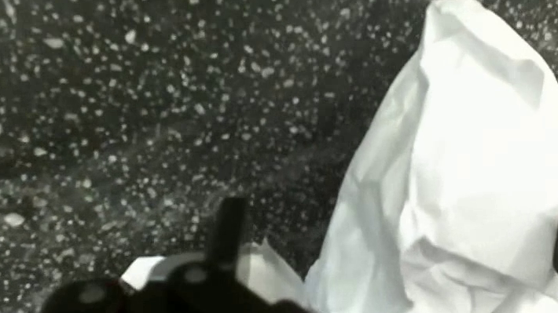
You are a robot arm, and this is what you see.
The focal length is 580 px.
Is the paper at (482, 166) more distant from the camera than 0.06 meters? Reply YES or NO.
YES.
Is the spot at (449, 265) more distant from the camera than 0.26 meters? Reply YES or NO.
NO.
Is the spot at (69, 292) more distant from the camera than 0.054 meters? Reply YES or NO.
YES.
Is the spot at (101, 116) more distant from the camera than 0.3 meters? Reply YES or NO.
NO.
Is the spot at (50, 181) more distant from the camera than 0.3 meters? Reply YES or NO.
NO.
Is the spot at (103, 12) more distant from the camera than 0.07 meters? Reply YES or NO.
YES.
